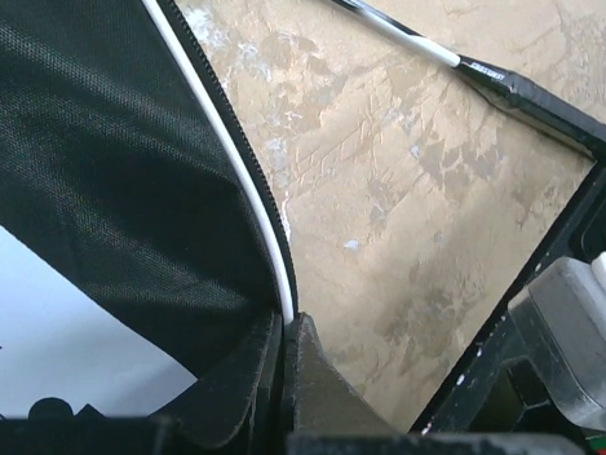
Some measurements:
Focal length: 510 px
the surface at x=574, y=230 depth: 39.2 centimeters
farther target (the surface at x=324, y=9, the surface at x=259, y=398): the surface at x=324, y=9
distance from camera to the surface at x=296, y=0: 25.8 centimeters
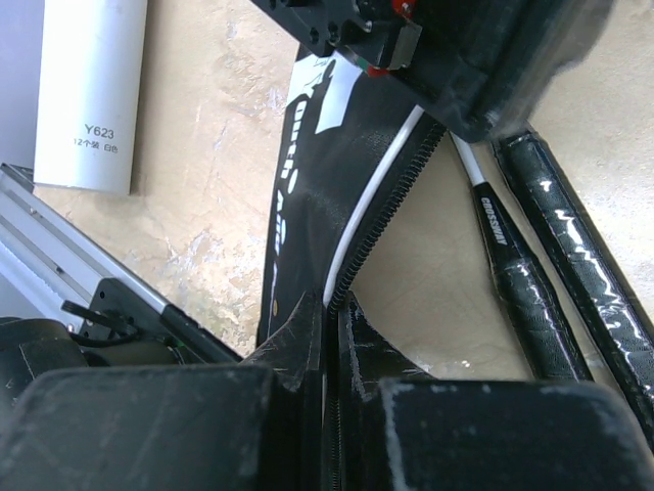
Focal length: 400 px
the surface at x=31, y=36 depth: 36.8 centimeters
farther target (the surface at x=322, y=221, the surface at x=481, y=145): the surface at x=481, y=145
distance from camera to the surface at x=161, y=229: 32.8 centimeters
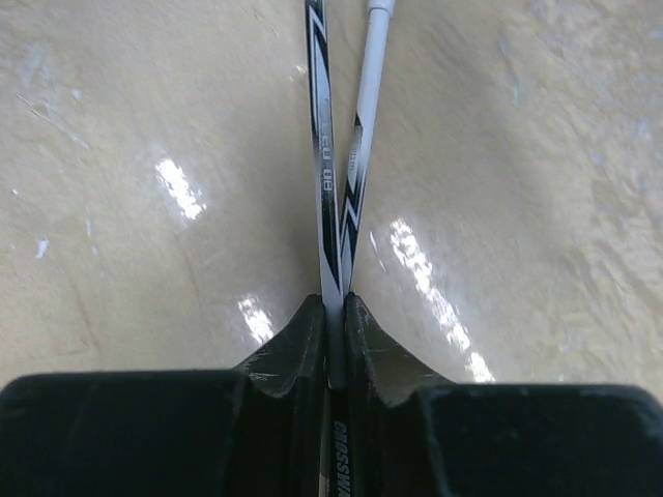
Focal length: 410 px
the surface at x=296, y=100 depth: 14.7 centimeters
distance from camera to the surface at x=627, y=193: 15.0 centimeters
